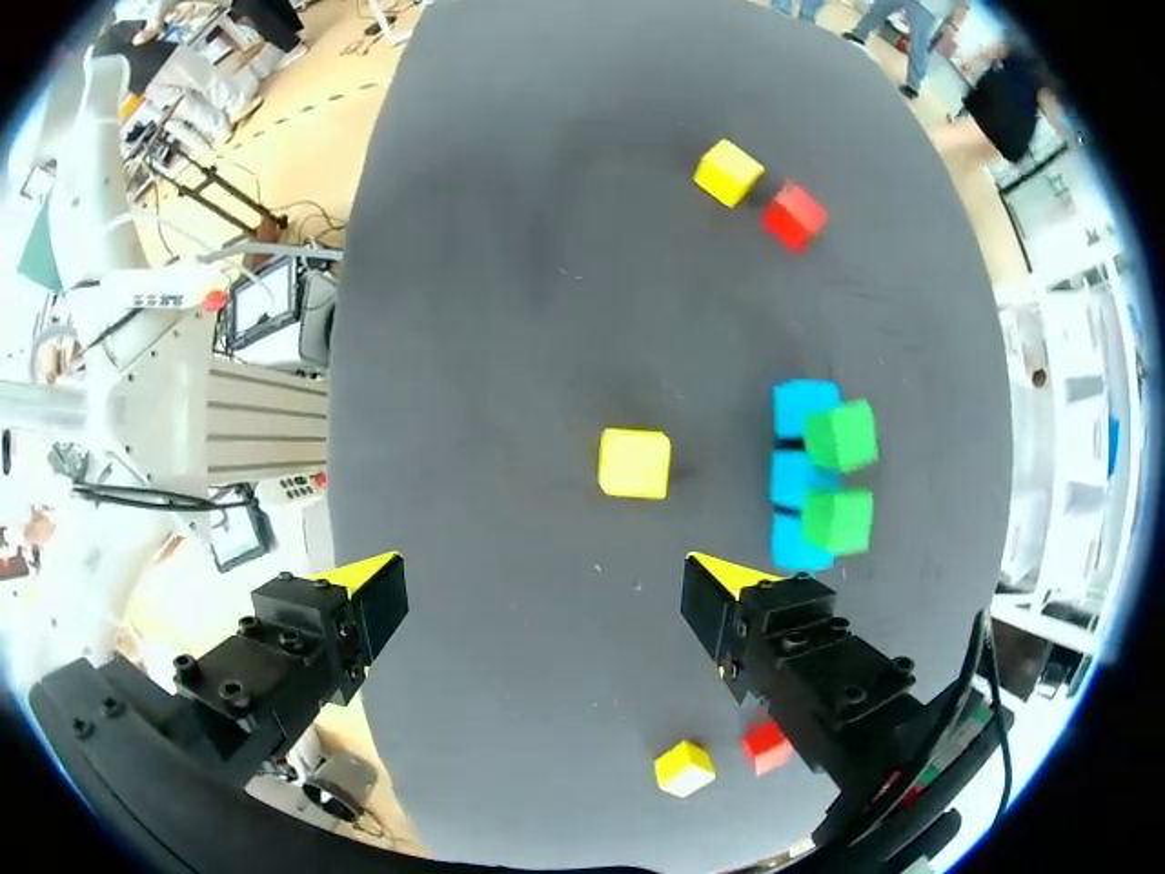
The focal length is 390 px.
Is the lone yellow cube @ <636, 461> too big across to fit between gripper fingers set to 5 centimetres?
(A) Yes (B) No
(B) No
camera frame: the location of the blue cubes @ <800, 477> relative to the lone yellow cube @ <636, 461>, as left/right, up/down, forward/back distances?
(A) right 9.5 centimetres, down 1.2 centimetres, back 0.0 centimetres (B) left 9.5 centimetres, down 1.2 centimetres, back 0.0 centimetres
(A) right 9.5 centimetres, down 1.2 centimetres, back 0.0 centimetres
